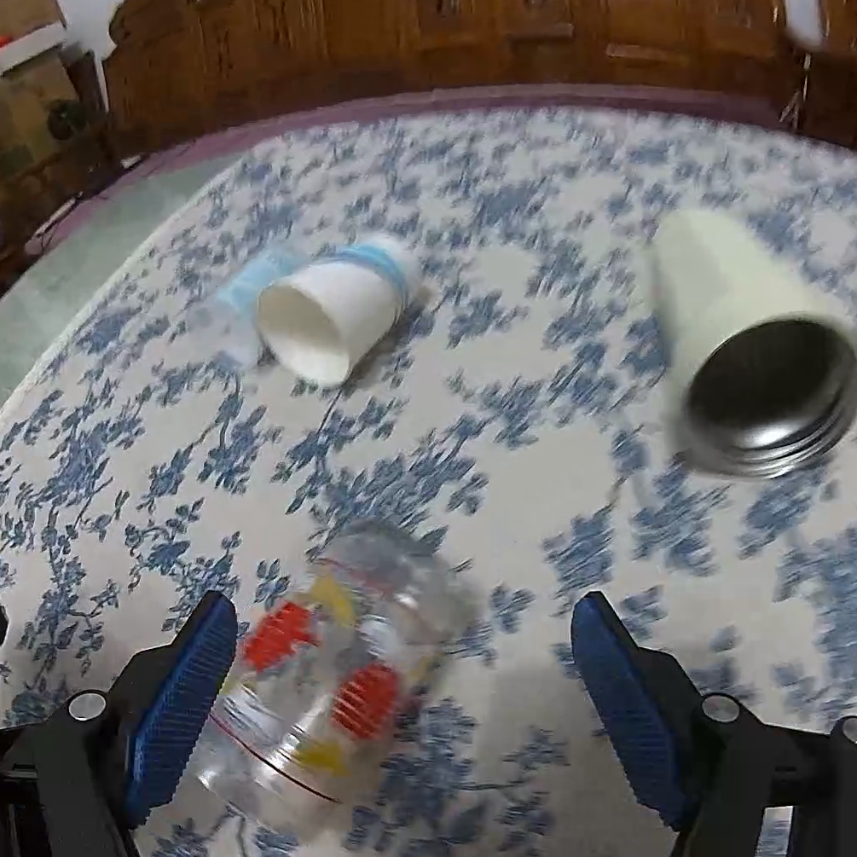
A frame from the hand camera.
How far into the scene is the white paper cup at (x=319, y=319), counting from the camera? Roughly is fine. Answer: approx. 27 cm
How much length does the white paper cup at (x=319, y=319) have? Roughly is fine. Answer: approx. 10 cm
